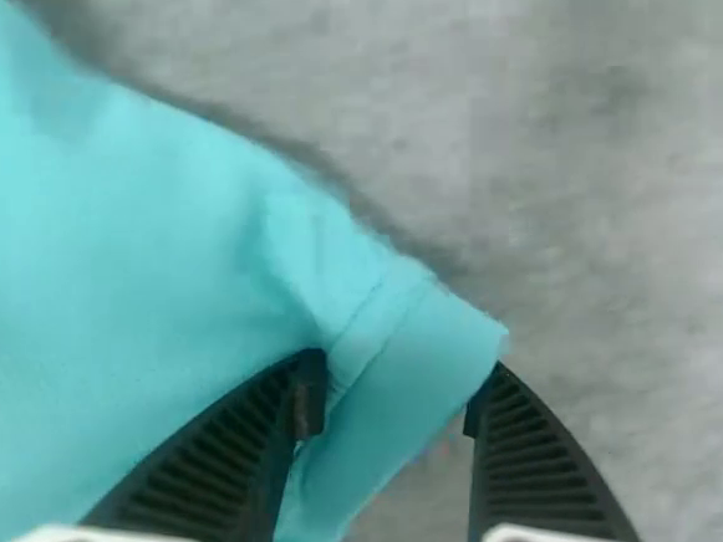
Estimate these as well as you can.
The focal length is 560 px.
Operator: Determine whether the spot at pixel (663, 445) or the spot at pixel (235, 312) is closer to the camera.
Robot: The spot at pixel (235, 312).
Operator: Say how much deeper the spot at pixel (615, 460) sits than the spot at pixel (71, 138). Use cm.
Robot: Approx. 4.2 centimetres.
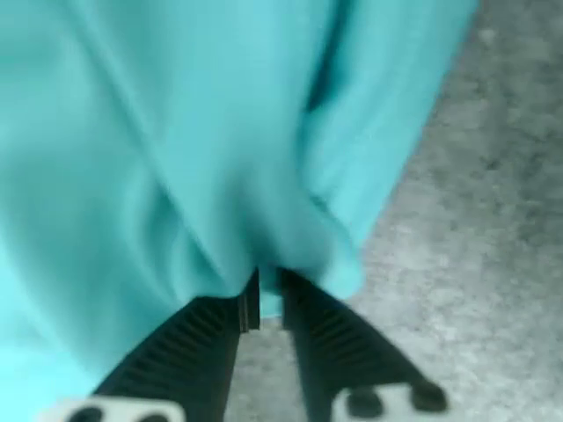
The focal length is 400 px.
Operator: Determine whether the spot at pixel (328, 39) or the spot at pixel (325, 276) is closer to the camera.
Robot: The spot at pixel (328, 39).
